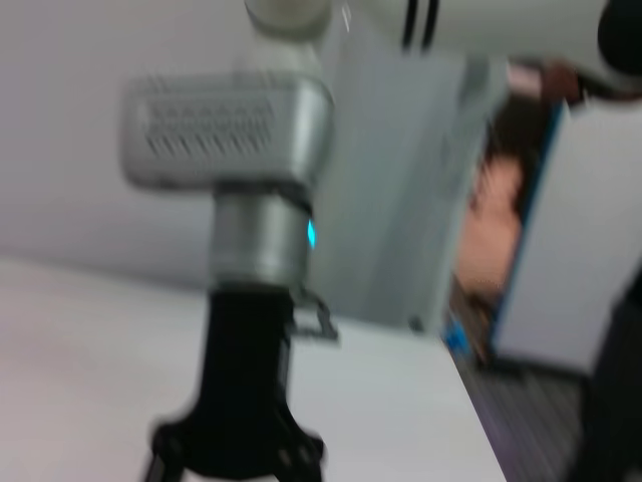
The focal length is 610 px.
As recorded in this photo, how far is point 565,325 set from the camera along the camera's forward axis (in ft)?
6.902

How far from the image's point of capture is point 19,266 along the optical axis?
2.263ft

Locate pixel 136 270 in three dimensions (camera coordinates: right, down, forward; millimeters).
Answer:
(-218, 31, 752)

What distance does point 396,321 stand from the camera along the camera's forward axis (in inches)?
33.71

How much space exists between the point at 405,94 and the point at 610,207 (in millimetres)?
1440

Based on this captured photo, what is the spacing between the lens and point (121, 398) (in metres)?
0.510

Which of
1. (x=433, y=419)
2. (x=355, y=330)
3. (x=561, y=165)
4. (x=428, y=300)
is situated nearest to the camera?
(x=433, y=419)

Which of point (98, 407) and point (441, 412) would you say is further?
point (441, 412)

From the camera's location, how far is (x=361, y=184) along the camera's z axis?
795 mm

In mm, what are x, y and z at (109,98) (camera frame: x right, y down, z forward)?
(-237, -169, 713)

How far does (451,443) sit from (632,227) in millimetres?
1704

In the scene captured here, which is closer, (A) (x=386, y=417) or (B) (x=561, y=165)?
(A) (x=386, y=417)

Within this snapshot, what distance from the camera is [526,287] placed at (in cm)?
204.2

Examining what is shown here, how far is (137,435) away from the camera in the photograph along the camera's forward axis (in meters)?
0.471

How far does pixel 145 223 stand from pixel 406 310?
0.379m

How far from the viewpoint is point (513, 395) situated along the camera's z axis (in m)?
2.120

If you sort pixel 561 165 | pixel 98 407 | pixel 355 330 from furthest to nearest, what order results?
pixel 561 165 → pixel 355 330 → pixel 98 407

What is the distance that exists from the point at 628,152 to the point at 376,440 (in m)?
1.687

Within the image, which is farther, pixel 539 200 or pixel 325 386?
pixel 539 200

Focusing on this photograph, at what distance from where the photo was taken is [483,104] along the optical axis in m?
0.782

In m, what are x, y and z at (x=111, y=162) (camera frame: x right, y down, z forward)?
(-0.244, -0.100, 0.739)

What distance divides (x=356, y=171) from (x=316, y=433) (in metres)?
0.375

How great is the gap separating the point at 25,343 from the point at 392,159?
47.4cm
